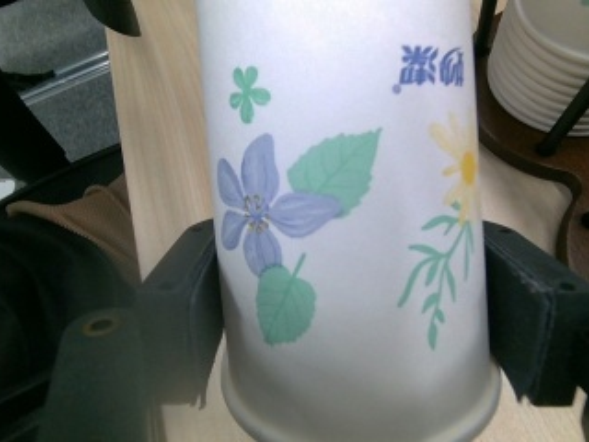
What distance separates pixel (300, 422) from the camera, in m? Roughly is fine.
0.06 metres from the camera.
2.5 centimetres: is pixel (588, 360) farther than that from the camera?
Yep.
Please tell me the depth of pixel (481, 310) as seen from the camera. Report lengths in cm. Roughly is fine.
6 centimetres, roughly.
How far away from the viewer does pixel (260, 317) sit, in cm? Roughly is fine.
Roughly 6 centimetres from the viewpoint.
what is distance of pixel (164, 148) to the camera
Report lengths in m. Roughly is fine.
0.23 metres.
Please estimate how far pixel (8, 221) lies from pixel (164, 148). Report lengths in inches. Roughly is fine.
7 inches or so.
